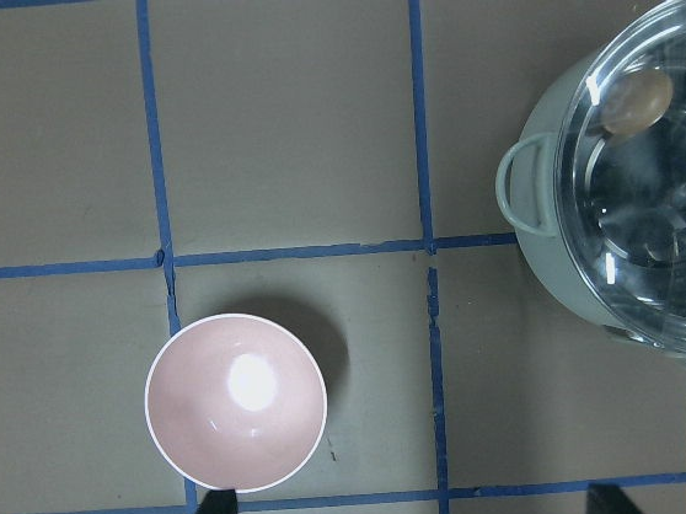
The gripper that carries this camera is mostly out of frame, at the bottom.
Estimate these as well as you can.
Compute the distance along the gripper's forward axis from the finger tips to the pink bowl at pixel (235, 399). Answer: ~0.361 m
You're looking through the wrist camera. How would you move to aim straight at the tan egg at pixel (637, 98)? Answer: right: 0.193 m, up: 0.176 m
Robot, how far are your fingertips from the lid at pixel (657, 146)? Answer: ~0.425 m
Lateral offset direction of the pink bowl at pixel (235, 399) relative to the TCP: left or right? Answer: left
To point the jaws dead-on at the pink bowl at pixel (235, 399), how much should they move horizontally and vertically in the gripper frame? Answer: left: 0.134 m, down: 0.078 m
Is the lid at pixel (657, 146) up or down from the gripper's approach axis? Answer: up
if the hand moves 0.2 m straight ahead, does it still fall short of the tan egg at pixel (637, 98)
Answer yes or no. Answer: yes
